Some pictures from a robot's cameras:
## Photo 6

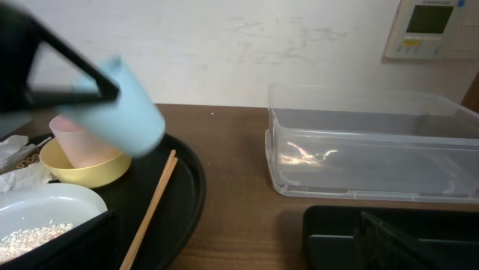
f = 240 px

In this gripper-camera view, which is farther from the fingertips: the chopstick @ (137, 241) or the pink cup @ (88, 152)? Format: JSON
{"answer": "pink cup"}
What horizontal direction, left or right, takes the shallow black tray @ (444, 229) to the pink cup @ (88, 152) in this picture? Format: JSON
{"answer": "left"}
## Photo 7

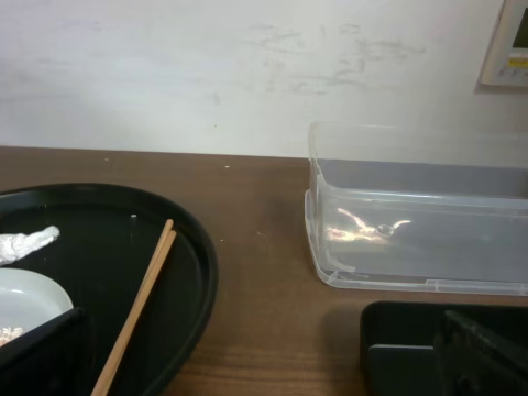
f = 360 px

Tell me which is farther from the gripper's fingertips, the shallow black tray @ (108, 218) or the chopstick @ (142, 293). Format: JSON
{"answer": "shallow black tray"}
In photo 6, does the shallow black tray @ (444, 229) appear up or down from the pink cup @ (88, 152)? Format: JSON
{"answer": "down"}
